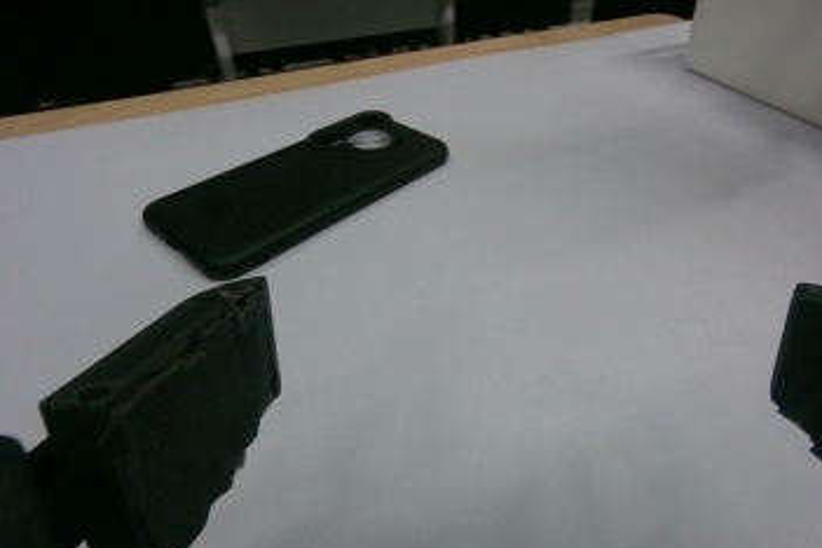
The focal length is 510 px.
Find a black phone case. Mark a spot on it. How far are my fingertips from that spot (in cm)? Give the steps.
Where the fingertips would meet: pixel (521, 315), depth ≈ 11.4 cm
Black phone case: pixel (235, 218), depth ≈ 25.6 cm
Forward = object depth - fingertip depth = 25.6 - 11.4 = 14.2 cm
Right of the fingertips ≈ -13.2 cm
Down from the fingertips ≈ -3.9 cm
Straight-line distance = sqrt(forward^2 + right^2 + down^2) = sqrt(14.2^2 + (-13.2)^2 + (-3.9)^2) = 19.8 cm
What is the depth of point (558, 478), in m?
0.17
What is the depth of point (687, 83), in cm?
44.9
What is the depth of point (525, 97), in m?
0.41
